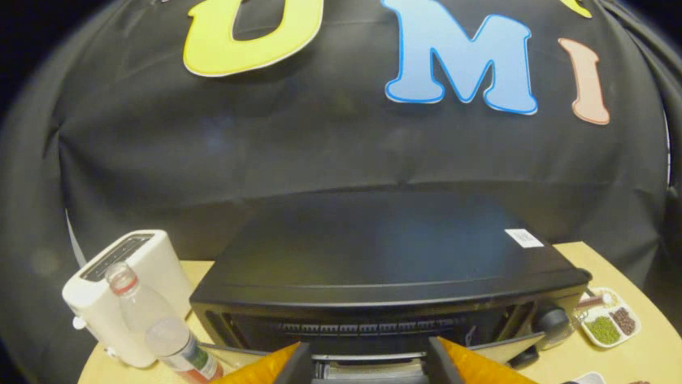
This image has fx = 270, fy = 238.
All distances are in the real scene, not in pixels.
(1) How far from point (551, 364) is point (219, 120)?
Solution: Approx. 732 mm
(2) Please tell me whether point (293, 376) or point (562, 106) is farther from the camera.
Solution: Point (562, 106)
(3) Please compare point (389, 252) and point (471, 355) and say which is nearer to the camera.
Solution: Point (471, 355)
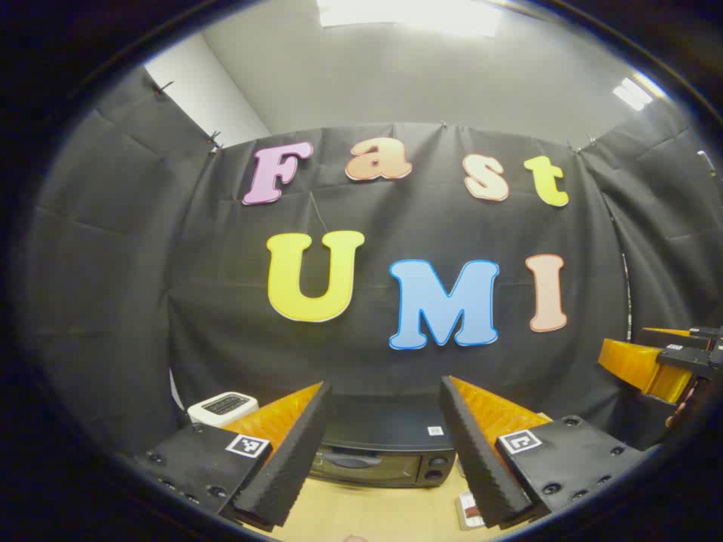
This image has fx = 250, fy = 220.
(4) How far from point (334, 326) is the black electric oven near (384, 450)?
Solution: Approx. 470 mm
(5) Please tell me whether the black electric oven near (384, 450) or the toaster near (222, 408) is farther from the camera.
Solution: The toaster
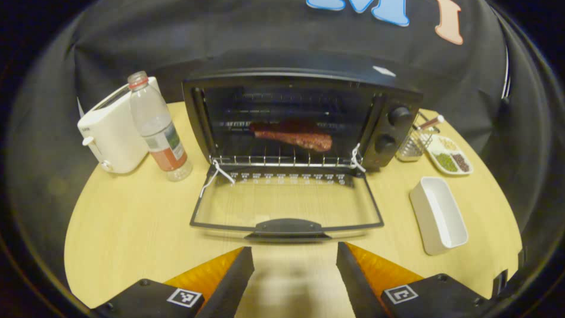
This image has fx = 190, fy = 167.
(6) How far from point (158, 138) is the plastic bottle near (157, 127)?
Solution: Approx. 21 mm
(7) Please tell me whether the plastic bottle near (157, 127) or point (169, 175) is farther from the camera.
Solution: Point (169, 175)
